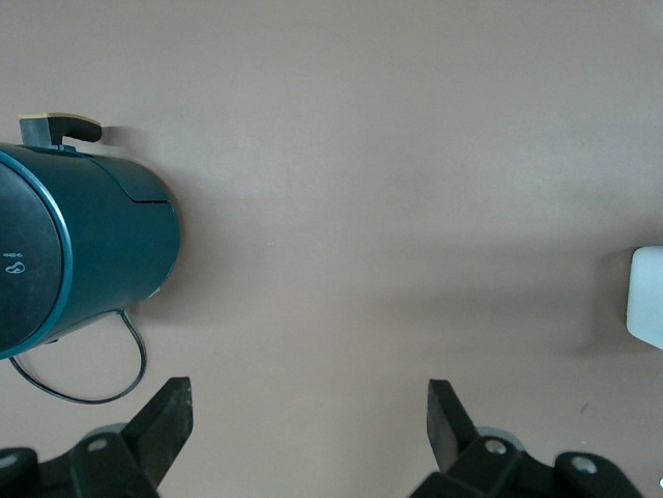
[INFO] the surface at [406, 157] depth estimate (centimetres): 60
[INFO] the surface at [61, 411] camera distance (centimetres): 66
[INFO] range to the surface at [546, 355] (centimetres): 63
